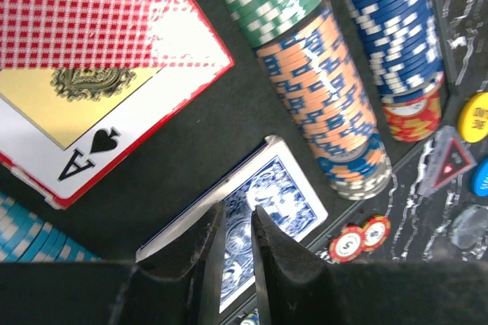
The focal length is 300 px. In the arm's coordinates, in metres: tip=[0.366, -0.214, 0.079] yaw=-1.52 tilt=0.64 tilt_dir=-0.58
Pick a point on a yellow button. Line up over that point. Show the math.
Yellow button: pixel (481, 111)
Spot straight below the gripper: (234, 205)
Gap right in the image ≈ 0.281 m
Gap up in the image ≈ 0.020 m
Image right, in the arm's axes = (cos(yaw), sin(yaw)) = (cos(-1.52), sin(-1.52)) = (0.051, -0.999)
Image up, in the arm's axes = (-sin(yaw), cos(yaw)) = (0.999, 0.051)
Move = gap right * image right + gap up * image up = 0.281 * (0.051, -0.999) + 0.020 * (0.999, 0.051) = (0.034, -0.280) m
Goal = tip + move = (0.366, -0.214) + (0.034, -0.280) = (0.400, -0.494) m
Length of the move = sqrt(0.034^2 + (-0.280)^2) = 0.282 m
Lined up to begin with (within 0.02 m)? 0.282 >= 0.02, so no
